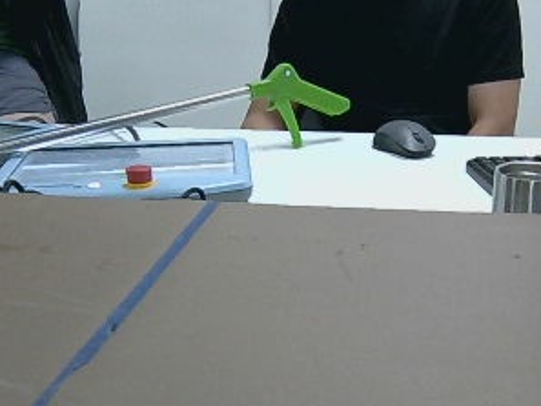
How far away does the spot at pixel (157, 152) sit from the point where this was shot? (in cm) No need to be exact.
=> In this image, the depth of the spot at pixel (157, 152) is roughly 111 cm.
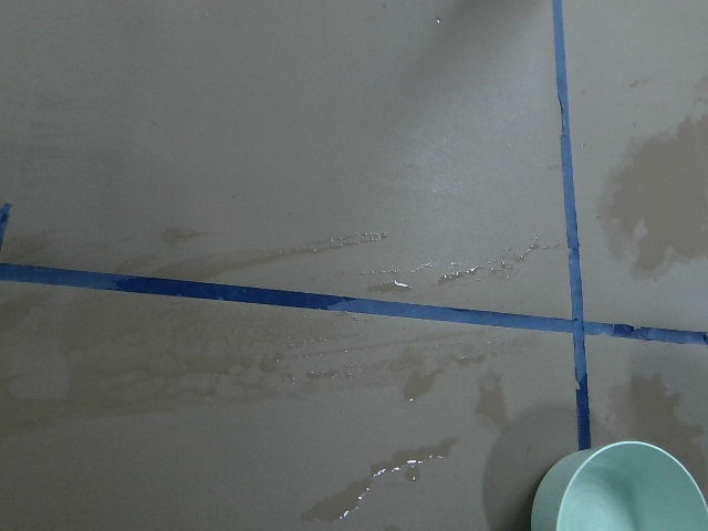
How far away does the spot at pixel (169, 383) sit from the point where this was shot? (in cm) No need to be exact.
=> In this image, the depth of the spot at pixel (169, 383) is roughly 31 cm.
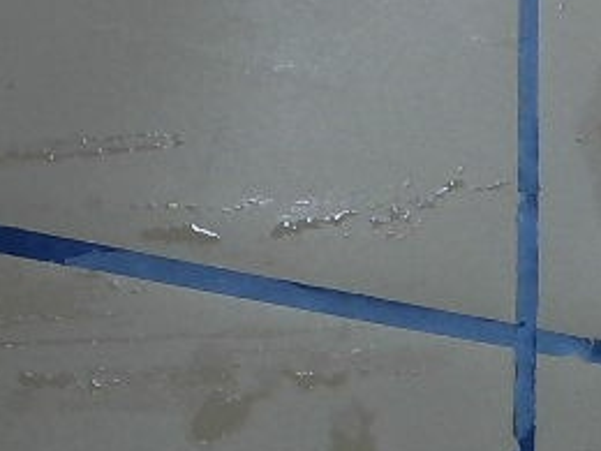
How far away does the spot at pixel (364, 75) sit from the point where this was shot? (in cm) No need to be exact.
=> In this image, the depth of the spot at pixel (364, 75) is roughly 46 cm.
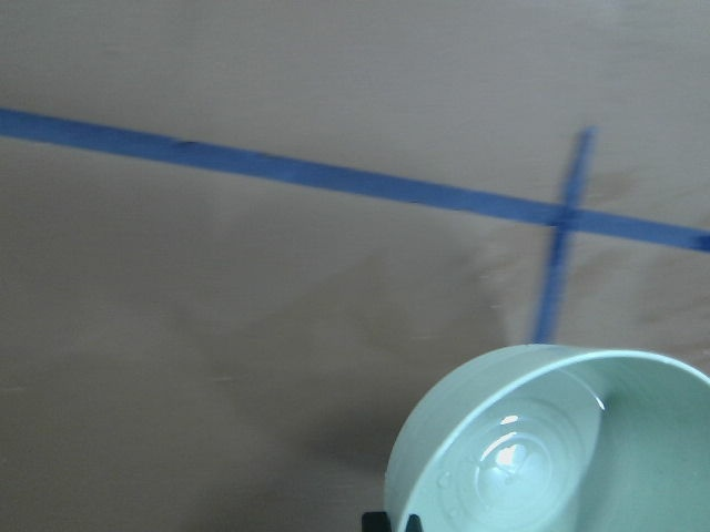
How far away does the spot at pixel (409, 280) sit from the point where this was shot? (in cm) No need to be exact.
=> In this image, the depth of the spot at pixel (409, 280) is roughly 22 cm.
